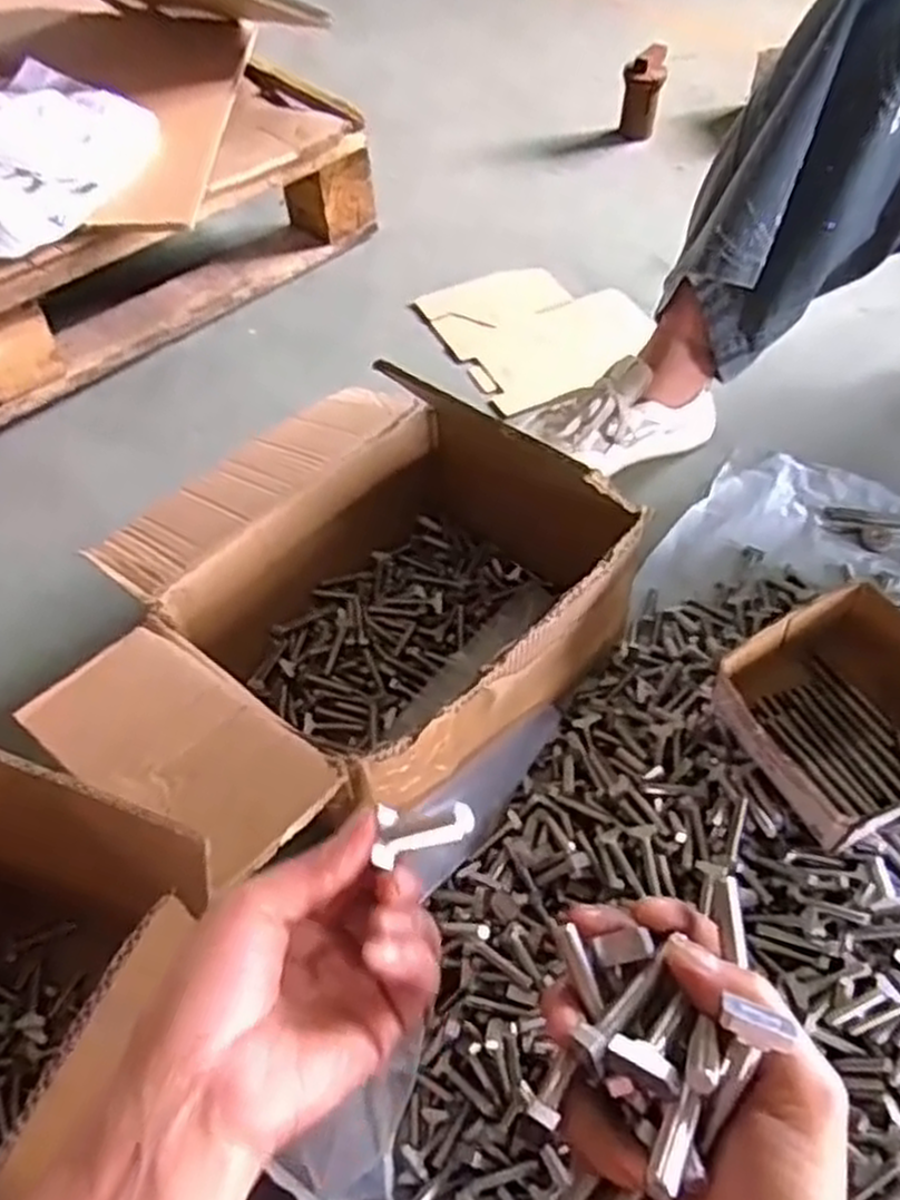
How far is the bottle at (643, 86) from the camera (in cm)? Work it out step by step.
Edge pixels: (649, 46), (641, 142)
True size ~ 15.5 cm
Size in pixels = sqrt((649 - 641)**2 + (142 - 46)**2) = 96 px
Focal length ~ 870 px
Distance = focal length * true size / size in pixels = 870 * 15.5 / 96 = 140.5 cm
